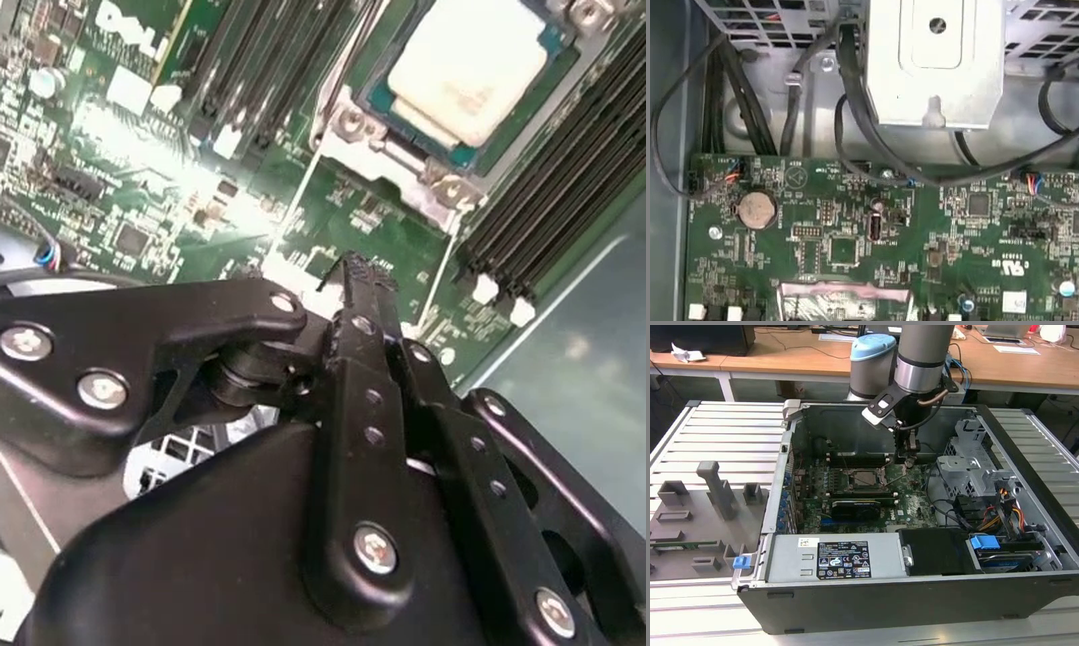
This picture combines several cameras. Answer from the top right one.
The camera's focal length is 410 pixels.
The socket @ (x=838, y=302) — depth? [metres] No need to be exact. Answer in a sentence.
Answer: The socket @ (x=838, y=302) appears at a camera distance of 0.21 metres.
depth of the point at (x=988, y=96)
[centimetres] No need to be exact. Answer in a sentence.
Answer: The range from the camera to the point at (x=988, y=96) is 15 centimetres.
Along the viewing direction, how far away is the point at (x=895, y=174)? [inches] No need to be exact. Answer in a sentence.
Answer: The distance from the camera to the point at (x=895, y=174) is 9 inches.
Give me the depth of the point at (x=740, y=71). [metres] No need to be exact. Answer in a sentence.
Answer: The depth of the point at (x=740, y=71) is 0.23 metres.
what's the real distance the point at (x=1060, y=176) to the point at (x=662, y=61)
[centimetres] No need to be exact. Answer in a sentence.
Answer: The estimated distance from the point at (x=662, y=61) to the point at (x=1060, y=176) is 22 centimetres.
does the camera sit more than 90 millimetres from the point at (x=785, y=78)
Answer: Yes
